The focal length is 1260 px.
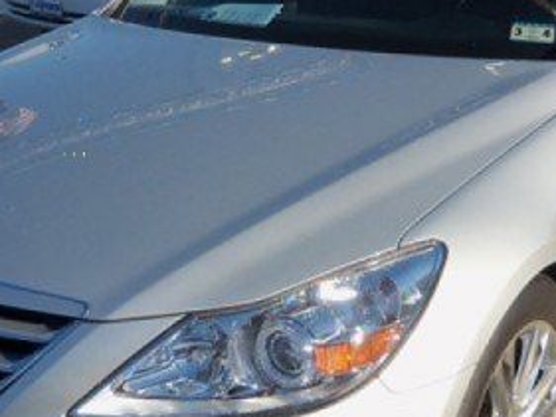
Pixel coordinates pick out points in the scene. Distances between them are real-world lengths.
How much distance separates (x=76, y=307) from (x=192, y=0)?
1929 mm

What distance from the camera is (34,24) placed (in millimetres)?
9286

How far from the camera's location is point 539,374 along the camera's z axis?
2.99 meters

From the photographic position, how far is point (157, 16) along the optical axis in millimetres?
4110

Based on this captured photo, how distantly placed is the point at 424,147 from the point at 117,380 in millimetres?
956

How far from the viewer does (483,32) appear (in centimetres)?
359

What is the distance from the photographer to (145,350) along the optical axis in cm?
239

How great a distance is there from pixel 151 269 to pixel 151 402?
0.27m

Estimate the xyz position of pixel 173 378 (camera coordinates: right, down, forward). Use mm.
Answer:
(-199, 323, 2391)

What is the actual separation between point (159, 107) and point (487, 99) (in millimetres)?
838

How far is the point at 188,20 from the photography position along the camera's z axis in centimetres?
401

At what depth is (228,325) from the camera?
7.95 feet

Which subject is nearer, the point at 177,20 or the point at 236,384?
the point at 236,384

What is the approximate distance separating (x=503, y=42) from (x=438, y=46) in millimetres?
183

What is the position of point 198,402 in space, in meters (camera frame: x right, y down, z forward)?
(-0.15, 0.37, 2.37)

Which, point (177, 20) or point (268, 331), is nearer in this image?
point (268, 331)

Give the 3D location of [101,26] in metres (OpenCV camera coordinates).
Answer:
(-0.57, -0.59, 4.12)

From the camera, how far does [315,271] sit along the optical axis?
2.49 m

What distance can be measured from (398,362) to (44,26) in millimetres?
7222

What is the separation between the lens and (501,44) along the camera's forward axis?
353 cm
